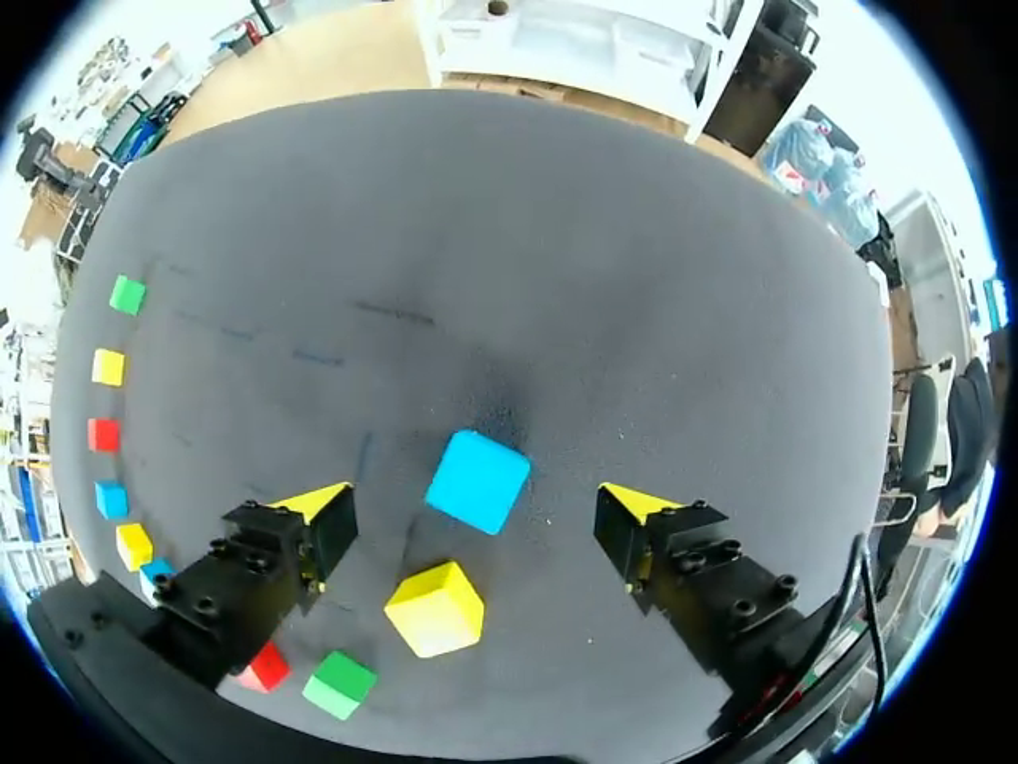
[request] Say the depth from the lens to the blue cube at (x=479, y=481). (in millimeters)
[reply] 115 mm
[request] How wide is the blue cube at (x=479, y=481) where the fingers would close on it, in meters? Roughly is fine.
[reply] 0.03 m
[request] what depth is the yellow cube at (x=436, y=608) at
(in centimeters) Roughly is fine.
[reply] 11 cm
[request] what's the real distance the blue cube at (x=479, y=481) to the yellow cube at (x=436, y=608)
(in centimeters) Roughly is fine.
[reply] 6 cm
